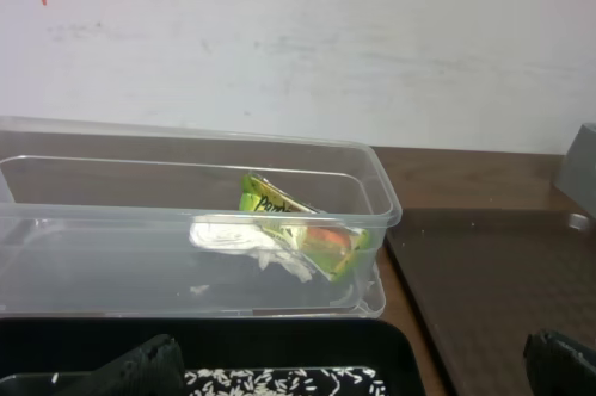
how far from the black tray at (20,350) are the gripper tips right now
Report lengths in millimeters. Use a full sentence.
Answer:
From the end effector fingertips to the black tray at (20,350) it is 247 mm.
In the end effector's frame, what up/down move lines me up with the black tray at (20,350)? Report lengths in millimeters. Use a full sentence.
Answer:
In the tool frame, the vertical correction needed to align with the black tray at (20,350) is 104 mm down.
